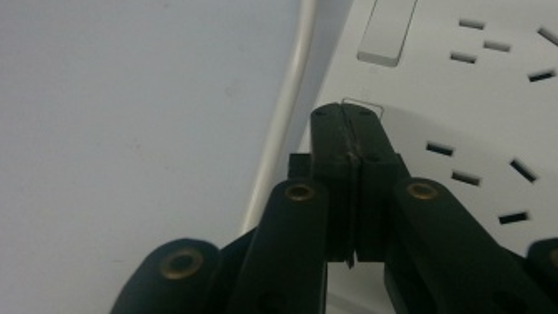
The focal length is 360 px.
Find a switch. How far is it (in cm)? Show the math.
Pixel: (388, 22)
Edge pixels: (370, 21), (407, 32)
Apparent span = sqrt((407 - 370)**2 + (32 - 21)**2) = 39 px
Real span ~ 1.3 cm
Distance = focal length * real span / apparent span = 360 * 1.3 / 39 = 12.0 cm
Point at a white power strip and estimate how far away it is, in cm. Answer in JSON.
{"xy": [490, 92], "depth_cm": 11.3}
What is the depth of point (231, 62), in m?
0.166
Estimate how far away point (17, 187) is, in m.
0.172
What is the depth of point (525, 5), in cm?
11.9
